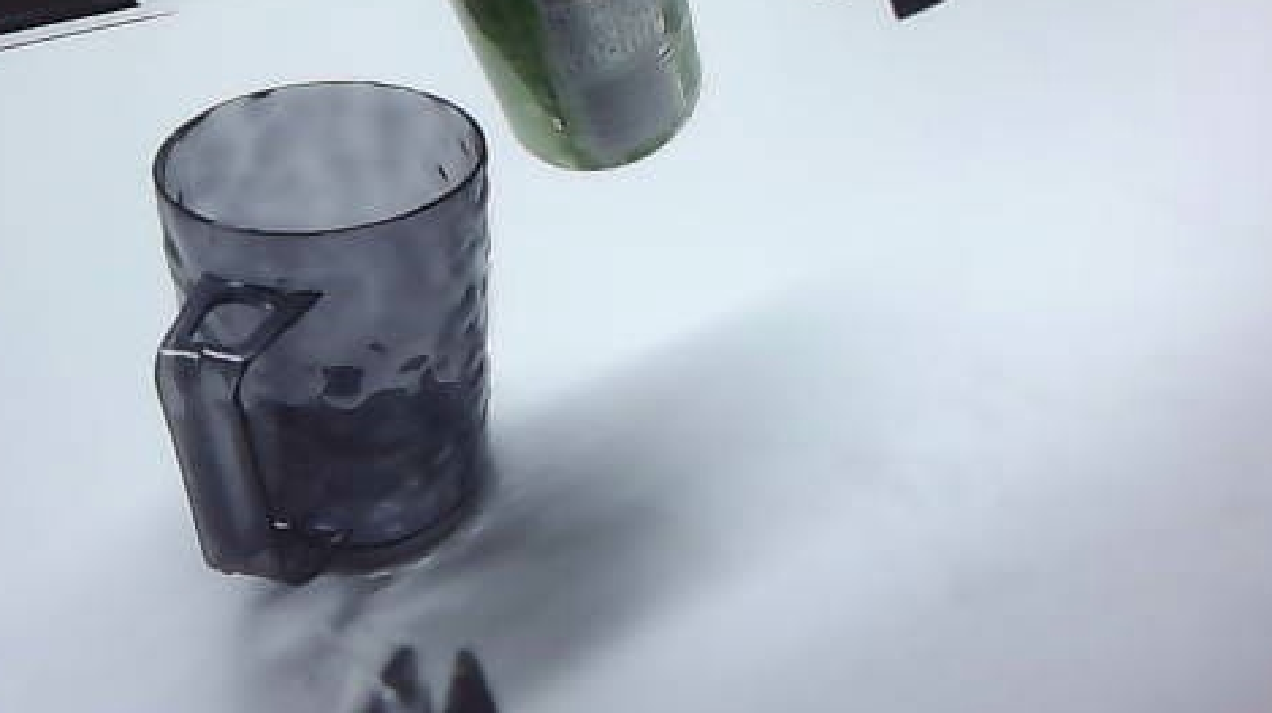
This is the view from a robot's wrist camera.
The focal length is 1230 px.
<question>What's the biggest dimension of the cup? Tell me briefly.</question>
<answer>My estimate is 11.6 cm.</answer>
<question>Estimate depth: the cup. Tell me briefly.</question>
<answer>Looks like 26.2 cm.</answer>
